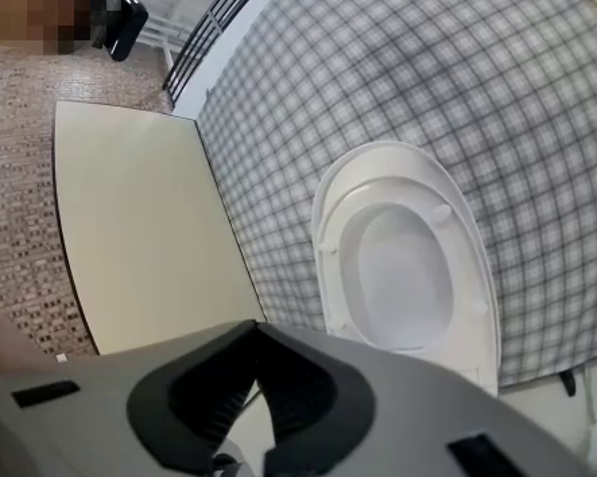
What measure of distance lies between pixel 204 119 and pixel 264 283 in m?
1.086

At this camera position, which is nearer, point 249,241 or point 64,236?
point 64,236

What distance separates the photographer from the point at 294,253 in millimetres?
904

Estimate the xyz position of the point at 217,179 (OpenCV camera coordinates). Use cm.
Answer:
(-48.7, -36.1, 114.2)

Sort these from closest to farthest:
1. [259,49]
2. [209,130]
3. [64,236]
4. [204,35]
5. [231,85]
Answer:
[64,236]
[259,49]
[231,85]
[209,130]
[204,35]

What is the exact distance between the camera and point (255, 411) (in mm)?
887

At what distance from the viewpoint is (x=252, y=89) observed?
0.769m

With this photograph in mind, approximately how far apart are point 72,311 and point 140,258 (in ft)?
5.353

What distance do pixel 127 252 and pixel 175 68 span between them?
342.4 cm

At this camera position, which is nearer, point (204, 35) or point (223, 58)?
point (223, 58)

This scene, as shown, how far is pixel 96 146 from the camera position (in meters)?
0.579

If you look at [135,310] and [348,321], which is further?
[135,310]

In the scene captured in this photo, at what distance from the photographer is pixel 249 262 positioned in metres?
1.158

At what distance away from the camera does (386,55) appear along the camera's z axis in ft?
1.542

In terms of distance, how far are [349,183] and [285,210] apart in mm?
455

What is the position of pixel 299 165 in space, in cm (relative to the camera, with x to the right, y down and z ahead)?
(1.1, -28.0, 75.6)

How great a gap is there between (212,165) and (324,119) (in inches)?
31.69

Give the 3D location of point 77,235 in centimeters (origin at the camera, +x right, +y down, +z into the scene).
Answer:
(-82.5, 0.4, 49.2)

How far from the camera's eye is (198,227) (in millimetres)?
988

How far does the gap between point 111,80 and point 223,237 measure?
352.0cm

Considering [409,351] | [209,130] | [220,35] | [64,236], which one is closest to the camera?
[409,351]

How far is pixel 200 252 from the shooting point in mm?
961

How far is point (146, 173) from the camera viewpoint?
0.784 m
